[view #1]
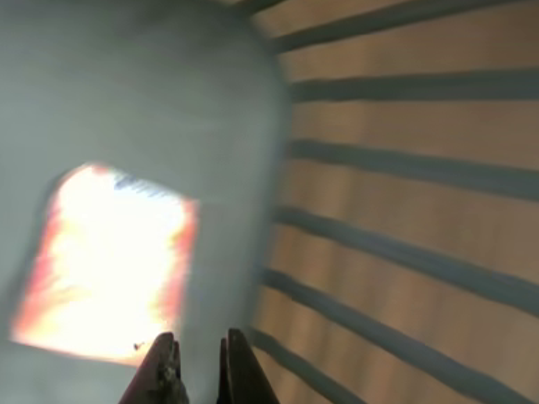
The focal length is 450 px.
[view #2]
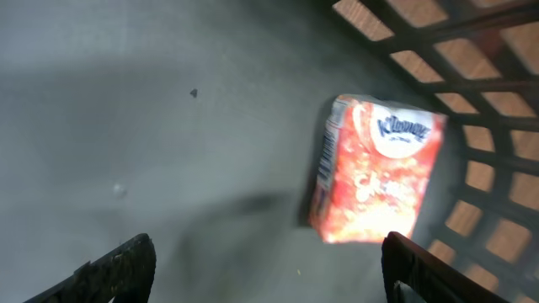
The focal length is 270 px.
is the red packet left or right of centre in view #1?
left
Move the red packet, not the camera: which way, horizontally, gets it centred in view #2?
left
